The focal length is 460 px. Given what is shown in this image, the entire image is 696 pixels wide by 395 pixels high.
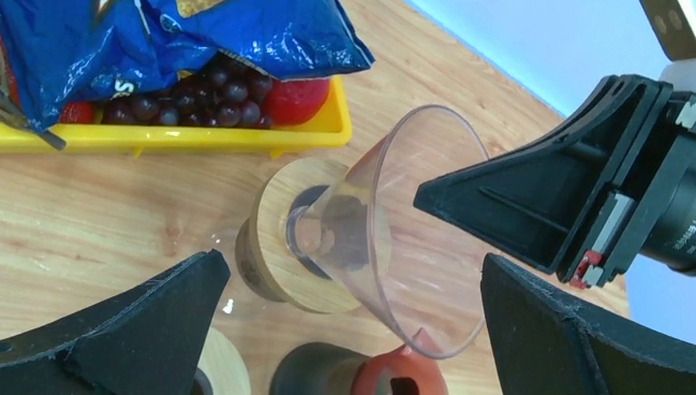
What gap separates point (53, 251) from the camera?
1.067 ft

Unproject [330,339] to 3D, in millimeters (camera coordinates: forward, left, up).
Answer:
(436, 16, -135)

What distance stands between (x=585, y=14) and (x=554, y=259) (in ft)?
1.941

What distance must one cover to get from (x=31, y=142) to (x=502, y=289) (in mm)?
291

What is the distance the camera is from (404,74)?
61.1cm

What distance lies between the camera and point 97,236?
13.57 inches

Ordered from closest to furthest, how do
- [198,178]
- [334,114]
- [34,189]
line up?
[34,189] < [198,178] < [334,114]

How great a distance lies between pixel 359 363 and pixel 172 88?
0.250 meters

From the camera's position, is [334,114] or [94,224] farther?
[334,114]

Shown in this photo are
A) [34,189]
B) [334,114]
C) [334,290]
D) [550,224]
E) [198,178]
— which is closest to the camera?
[550,224]

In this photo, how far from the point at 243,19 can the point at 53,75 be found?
12.6 cm

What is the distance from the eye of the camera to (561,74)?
787mm

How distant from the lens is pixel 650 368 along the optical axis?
0.213ft

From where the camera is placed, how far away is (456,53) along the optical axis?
2.290 ft

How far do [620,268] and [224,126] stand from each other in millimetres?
283

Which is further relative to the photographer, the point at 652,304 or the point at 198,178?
the point at 652,304

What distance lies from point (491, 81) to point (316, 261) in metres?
0.582

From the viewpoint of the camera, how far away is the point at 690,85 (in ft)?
0.675

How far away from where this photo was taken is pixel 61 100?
0.263 metres

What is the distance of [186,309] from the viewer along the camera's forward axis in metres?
0.120

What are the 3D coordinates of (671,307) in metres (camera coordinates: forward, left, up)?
(0.808, -0.577, -0.196)

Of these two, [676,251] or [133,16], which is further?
[133,16]

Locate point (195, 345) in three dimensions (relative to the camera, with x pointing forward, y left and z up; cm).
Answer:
(12.8, 4.2, -4.1)
